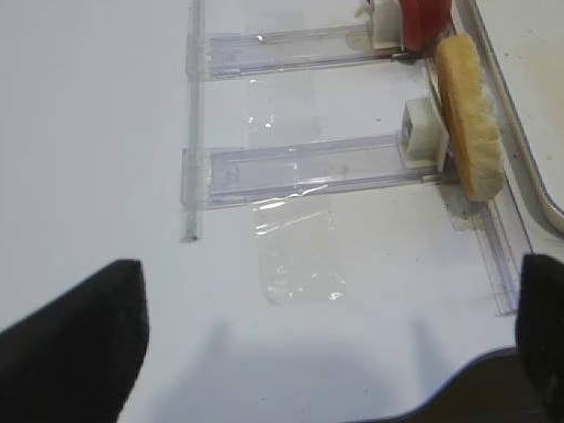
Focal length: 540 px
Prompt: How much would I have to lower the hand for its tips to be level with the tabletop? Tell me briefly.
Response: The tool tip's height over the tabletop is 0.158 m.

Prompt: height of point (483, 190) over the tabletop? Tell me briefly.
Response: Point (483, 190) is 0.050 m above the tabletop.

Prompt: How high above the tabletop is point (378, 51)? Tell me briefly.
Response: Measured up from the tabletop, point (378, 51) is at 0.000 m.

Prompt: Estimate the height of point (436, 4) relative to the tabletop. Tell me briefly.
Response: Relative to the tabletop, the height of point (436, 4) is 0.047 m.

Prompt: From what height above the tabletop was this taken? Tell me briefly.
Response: The lens's height over the tabletop is 0.275 m.

